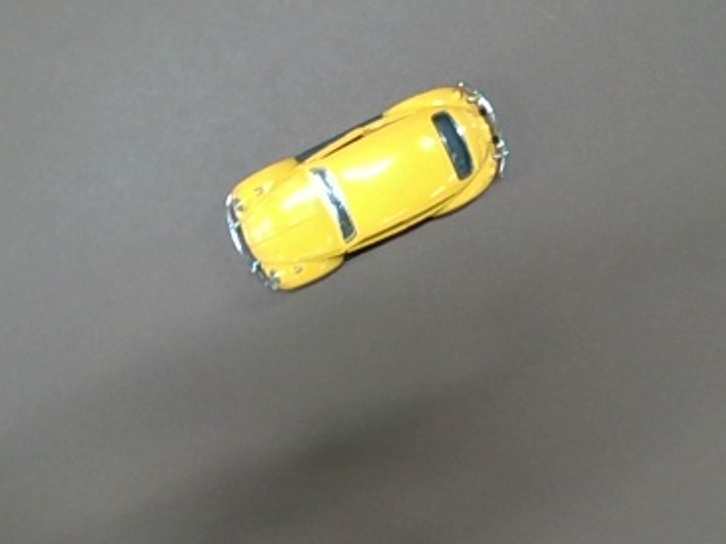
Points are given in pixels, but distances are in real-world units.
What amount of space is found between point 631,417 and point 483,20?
0.182m

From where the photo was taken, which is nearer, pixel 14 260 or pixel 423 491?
pixel 14 260

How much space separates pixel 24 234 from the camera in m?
0.312

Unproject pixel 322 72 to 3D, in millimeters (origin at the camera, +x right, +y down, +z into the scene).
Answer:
(-17, -80, 320)

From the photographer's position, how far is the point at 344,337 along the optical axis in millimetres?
328

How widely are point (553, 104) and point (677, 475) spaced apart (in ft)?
0.571

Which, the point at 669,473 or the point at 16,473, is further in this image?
the point at 669,473

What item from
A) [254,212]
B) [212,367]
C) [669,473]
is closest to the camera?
[254,212]

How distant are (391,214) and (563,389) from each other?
11.5 cm

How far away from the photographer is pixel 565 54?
1.075 ft

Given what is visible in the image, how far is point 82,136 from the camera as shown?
311mm

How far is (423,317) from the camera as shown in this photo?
13.03 inches

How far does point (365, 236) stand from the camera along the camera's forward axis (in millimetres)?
297

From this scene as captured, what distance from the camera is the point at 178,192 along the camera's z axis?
0.317 m

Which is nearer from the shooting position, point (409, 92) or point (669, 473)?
point (409, 92)

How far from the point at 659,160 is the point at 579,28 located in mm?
64

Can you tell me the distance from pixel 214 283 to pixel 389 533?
0.134 meters

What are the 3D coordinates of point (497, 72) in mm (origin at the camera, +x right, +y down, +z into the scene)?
(55, -81, 326)

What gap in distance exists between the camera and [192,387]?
1.060 ft

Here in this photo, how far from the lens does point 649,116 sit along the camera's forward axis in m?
0.333

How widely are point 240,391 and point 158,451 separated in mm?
44

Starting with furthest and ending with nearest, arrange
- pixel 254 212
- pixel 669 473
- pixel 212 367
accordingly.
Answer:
pixel 669 473
pixel 212 367
pixel 254 212

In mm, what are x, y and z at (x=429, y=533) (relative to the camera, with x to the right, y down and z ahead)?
(30, 117, 338)
